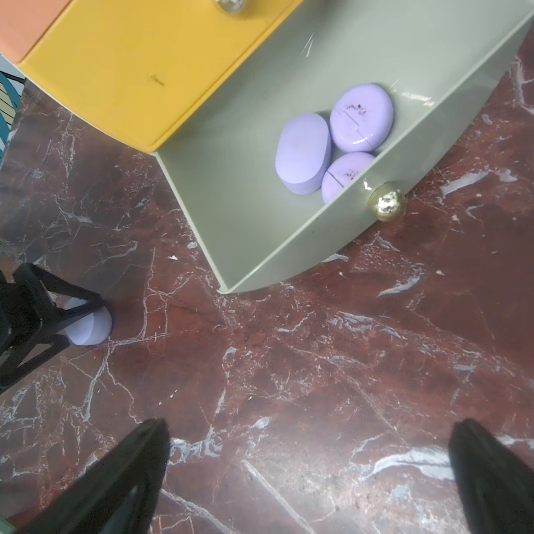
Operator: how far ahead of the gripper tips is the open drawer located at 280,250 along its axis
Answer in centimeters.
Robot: 9.4 centimeters
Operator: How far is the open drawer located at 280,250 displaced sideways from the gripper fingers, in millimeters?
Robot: Left 16 millimeters
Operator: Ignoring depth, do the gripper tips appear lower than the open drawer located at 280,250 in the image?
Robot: Yes
